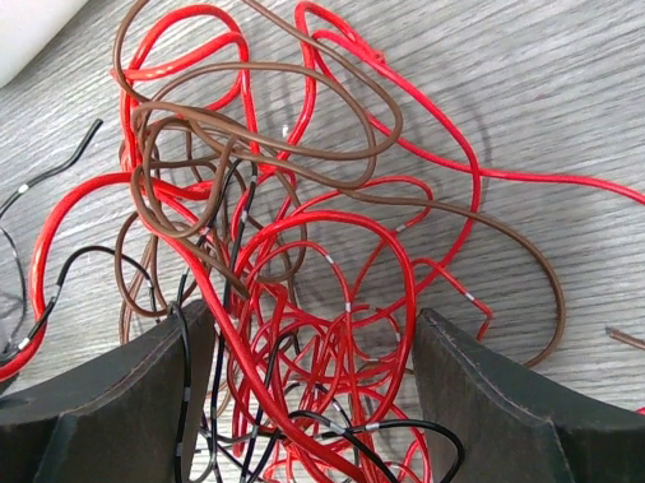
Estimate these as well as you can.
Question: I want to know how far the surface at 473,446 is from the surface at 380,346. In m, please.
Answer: I'd say 0.068m.

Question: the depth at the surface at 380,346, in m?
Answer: About 0.157m.

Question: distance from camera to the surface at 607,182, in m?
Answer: Estimated at 0.124m.

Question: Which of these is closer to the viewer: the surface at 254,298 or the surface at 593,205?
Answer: The surface at 593,205.

